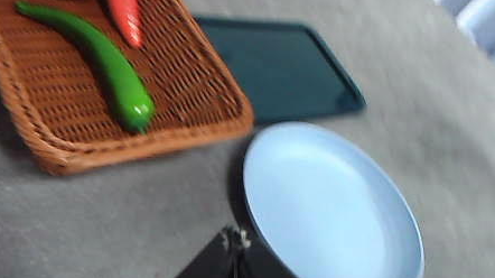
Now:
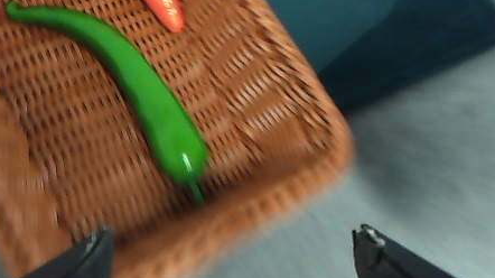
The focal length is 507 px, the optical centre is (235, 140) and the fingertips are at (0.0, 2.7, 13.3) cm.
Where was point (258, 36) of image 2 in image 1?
[194, 49]
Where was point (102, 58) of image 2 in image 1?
[83, 46]
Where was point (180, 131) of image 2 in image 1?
[136, 93]
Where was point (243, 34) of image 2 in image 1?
[183, 48]
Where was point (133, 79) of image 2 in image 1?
[106, 58]
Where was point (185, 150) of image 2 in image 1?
[138, 105]
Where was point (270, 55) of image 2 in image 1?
[201, 61]
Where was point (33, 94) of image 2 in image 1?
[27, 59]
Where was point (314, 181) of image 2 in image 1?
[227, 129]
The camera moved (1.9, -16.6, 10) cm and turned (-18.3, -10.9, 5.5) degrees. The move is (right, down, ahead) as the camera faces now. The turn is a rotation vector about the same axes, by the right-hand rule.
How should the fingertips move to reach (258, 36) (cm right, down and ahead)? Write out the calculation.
Match in image 1: (194, 49)
Lens distortion: small
With the camera's turn undone = (194, 49) rotated by (18.3, 10.9, -5.5) degrees = (274, -135)
Shift in y = -135 − 36 = -171 px
Pixels from centre = -135 − 140 = -275 px
Depth = (focal length × move down − pixels from centre × move ahead) ÷ shift = (507 × (-16.6) − (-275) × 10) ÷ (-171) = (-8416.2 − (-2750)) ÷ (-171) = -5666.2 ÷ (-171) = 33.1 cm
Right of the camera = (x − centre x) × depth ÷ focal length = (258 − 235) × 33.1 ÷ 507 = 1.5 cm
Down from the camera = (y − centre y) × depth ÷ focal length = (36 − 140) × 33.1 ÷ 507 = -6.8 cm
Offset = (right, down, depth) − fingertips = (1.5, -6.8, 33.1) − (0.0, 2.7, 13.3) = (1.5, -9.5, 19.8) cm
If I closed now, would that point be between the fingertips? no
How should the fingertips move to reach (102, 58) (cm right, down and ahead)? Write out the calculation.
Match in image 1: (83, 46)
Lens distortion: small
With the camera's turn undone = (83, 46) rotated by (18.3, 10.9, -5.5) degrees = (156, -118)
Shift in y = -118 − 58 = -176 px
Pixels from centre = -118 − 140 = -258 px
Depth = (focal length × move down − pixels from centre × move ahead) ÷ shift = (507 × (-16.6) − (-258) × 10) ÷ (-176) = (-8416.2 − (-2580)) ÷ (-176) = -5836.2 ÷ (-176) = 33.2 cm
Right of the camera = (x − centre x) × depth ÷ focal length = (102 − 235) × 33.2 ÷ 507 = -8.7 cm
Down from the camera = (y − centre y) × depth ÷ focal length = (58 − 140) × 33.2 ÷ 507 = -5.4 cm
Offset = (right, down, depth) − fingertips = (-8.7, -5.4, 33.2) − (0.0, 2.7, 13.3) = (-8.7, -8.1, 19.9) cm
If I closed now, would that point be between the fingertips? no
